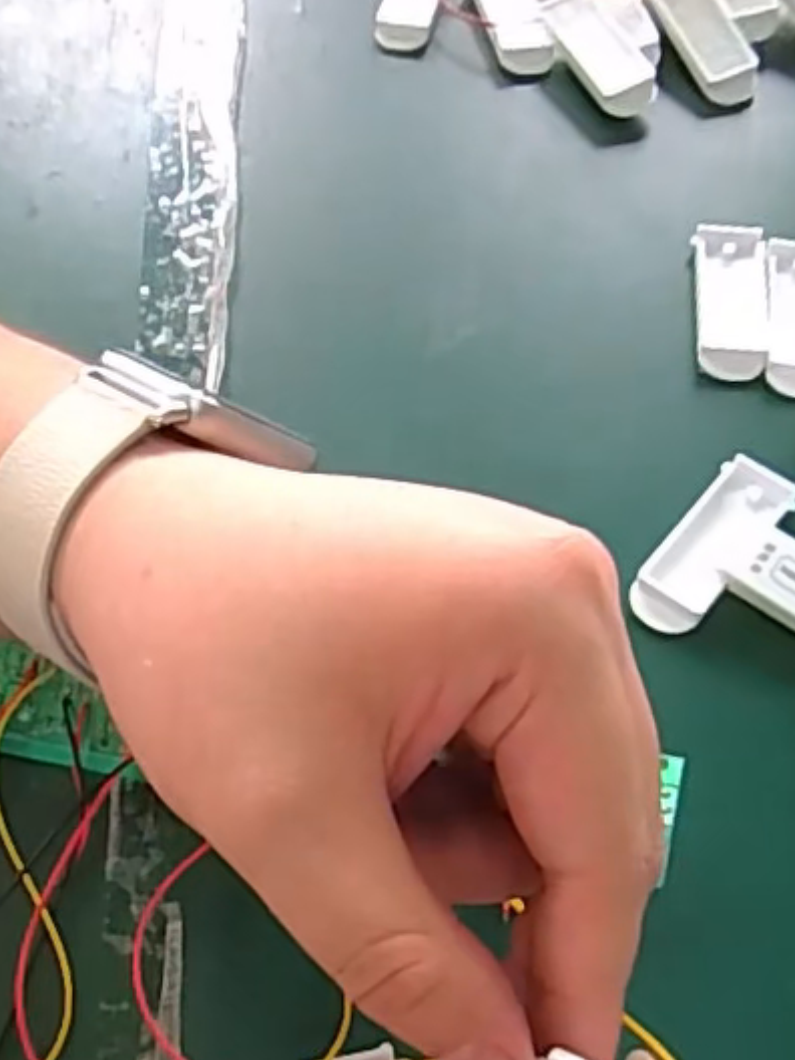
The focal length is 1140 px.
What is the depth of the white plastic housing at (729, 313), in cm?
34.9
